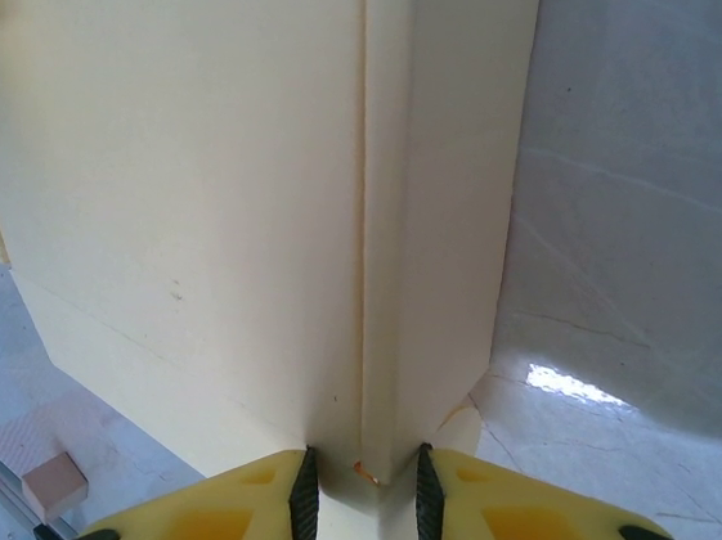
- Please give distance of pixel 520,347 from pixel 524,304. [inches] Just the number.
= 0.4
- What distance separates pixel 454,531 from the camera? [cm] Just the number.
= 6.1
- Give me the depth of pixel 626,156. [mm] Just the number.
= 82
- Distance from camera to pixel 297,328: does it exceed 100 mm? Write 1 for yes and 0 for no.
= 0
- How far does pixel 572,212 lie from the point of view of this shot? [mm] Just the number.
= 90
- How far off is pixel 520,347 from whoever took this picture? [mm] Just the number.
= 106
